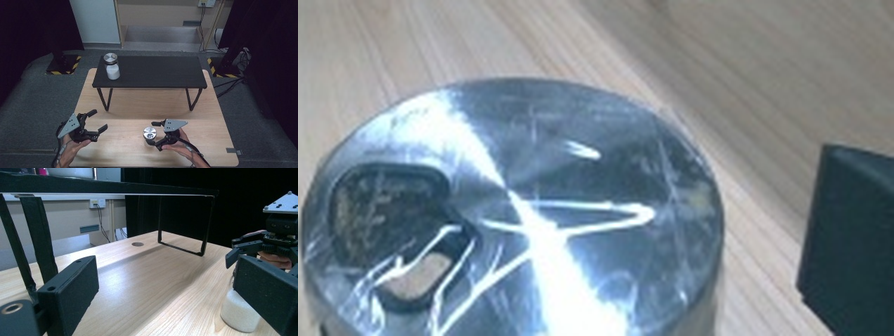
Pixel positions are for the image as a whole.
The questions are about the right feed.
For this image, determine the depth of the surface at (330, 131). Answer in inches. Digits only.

12.7

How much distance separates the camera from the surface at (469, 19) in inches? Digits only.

16.4

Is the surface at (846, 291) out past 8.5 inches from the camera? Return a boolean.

False

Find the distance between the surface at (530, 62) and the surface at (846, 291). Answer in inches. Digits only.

11.6

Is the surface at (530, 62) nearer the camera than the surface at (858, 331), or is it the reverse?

surface at (858, 331)

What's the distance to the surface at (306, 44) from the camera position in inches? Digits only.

15.2

